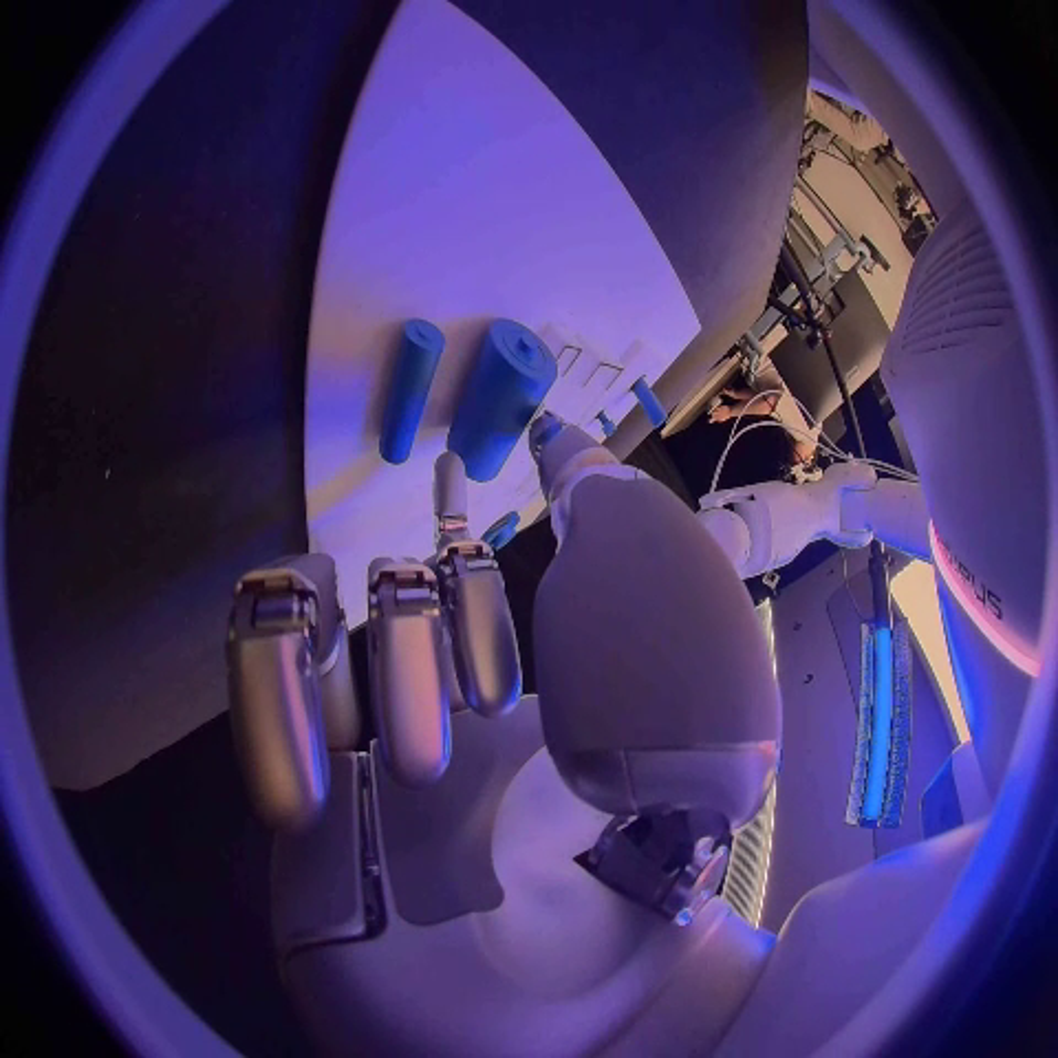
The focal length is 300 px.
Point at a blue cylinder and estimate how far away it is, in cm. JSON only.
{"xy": [512, 375], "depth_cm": 10.5}
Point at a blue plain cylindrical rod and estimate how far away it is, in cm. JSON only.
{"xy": [644, 395], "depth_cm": 25.6}
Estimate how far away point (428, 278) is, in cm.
7.9
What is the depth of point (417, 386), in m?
0.092
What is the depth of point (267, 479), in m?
0.093
